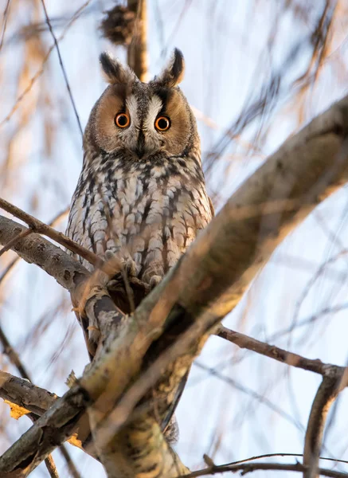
How far does the owl at pixel (141, 173) lie from the point of view of this shot?
[1] 84.3 cm
[2] 40.7 cm
[1] 84.3 cm
How much distance lies between the owl at pixel (141, 173) and the spot at (168, 139), point to point?
[1] 6.3 cm
[2] 4.0 cm
[3] 10.0 cm
[1] 6.3 cm
ok so the spot at (168, 139) and the spot at (264, 252), which one is further away from the camera in this shot
[1] the spot at (264, 252)
[2] the spot at (168, 139)
[2] the spot at (168, 139)
For this image, is the spot at (132, 334) less than 100 cm away from the camera?
[1] Yes
[2] No
[1] Yes
How far off is the spot at (264, 252) from the spot at (142, 332)?
[1] 15.4 cm
[2] 8.7 cm
[2] 8.7 cm
